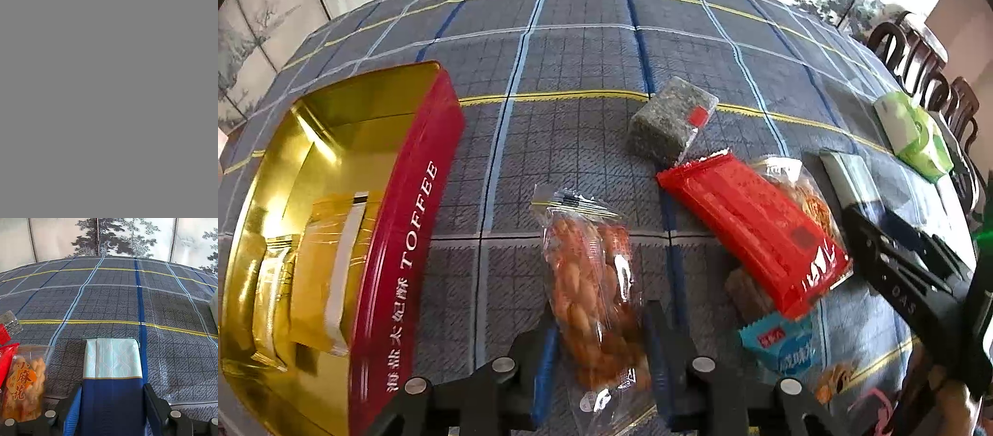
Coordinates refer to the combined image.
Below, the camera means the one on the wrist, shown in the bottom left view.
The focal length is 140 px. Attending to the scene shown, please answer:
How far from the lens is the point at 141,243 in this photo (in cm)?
80.7

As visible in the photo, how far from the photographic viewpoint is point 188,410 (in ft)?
0.320

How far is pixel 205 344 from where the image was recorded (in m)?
0.158

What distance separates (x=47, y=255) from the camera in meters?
0.894

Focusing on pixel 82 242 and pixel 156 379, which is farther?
pixel 82 242

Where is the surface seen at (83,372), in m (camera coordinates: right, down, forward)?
(-0.022, 0.038, 0.116)

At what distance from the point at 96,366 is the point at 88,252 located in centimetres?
91.8

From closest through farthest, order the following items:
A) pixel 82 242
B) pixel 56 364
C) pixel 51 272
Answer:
pixel 56 364 → pixel 51 272 → pixel 82 242

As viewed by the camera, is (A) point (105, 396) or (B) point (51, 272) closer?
(A) point (105, 396)

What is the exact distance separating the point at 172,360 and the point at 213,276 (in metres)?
0.461

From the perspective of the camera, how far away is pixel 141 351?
151 millimetres

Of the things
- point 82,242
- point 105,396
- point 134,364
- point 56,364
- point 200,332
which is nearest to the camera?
point 105,396

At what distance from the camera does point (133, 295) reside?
242 millimetres

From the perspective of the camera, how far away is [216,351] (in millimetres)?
147

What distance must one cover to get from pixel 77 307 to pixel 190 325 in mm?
173

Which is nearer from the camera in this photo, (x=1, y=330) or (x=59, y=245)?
(x=1, y=330)

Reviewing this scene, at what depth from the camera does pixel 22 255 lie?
0.868 meters

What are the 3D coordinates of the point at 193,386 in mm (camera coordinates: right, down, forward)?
(85, 56, 115)

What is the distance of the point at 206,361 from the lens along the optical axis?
137 millimetres

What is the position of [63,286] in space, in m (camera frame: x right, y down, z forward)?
(-0.093, -0.088, 0.282)

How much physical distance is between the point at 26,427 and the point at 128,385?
8.0 centimetres

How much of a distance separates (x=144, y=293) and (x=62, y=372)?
0.630 ft
